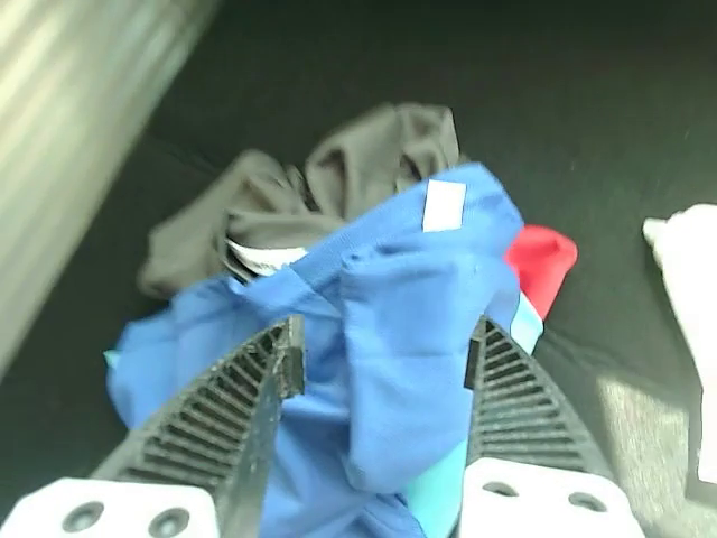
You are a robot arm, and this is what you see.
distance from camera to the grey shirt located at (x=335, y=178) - 36 centimeters.
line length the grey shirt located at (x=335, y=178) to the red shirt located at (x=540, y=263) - 15 centimeters.
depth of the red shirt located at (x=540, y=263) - 31 centimeters.
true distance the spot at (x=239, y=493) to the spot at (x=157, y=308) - 33 centimeters.
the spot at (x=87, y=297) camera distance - 41 centimeters.
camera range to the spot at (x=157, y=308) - 39 centimeters.
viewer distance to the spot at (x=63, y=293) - 42 centimeters.
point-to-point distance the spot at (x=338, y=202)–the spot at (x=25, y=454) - 30 centimeters.
